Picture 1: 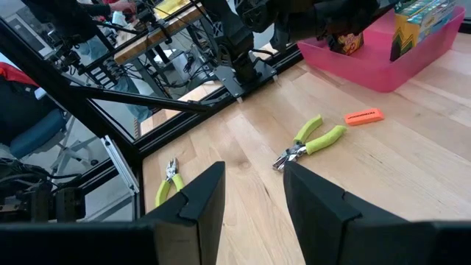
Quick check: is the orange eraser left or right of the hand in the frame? Right.
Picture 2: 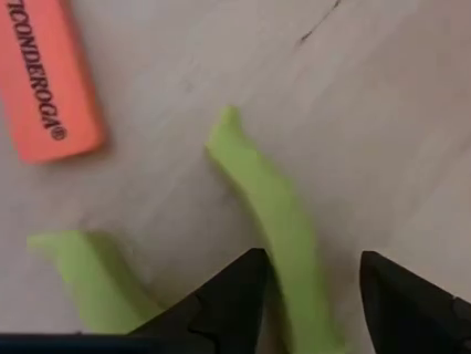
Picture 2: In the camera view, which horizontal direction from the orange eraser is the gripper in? Right.
